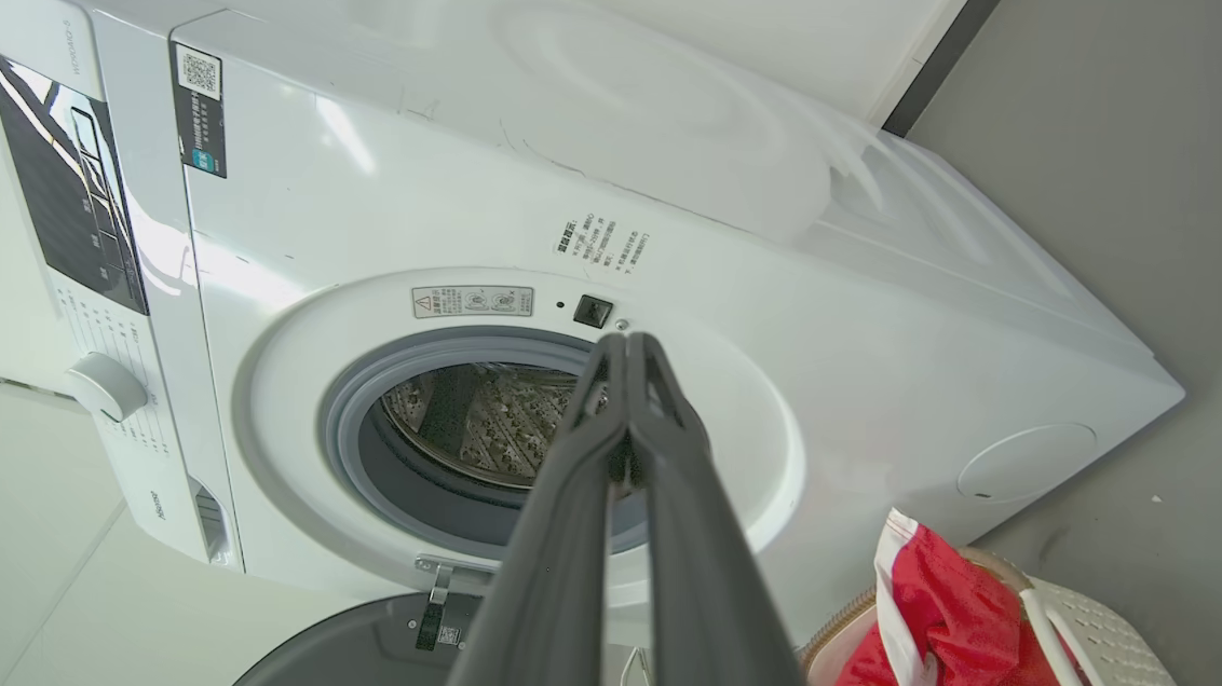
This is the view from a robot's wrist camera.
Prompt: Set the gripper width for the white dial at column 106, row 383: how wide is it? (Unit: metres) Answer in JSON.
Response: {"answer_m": 0.054}

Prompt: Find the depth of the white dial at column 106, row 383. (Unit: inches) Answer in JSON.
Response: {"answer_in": 15.3}

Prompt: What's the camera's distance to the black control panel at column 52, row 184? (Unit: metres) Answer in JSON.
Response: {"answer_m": 0.295}

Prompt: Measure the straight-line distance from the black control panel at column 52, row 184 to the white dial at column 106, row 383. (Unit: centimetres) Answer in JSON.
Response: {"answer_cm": 16.9}

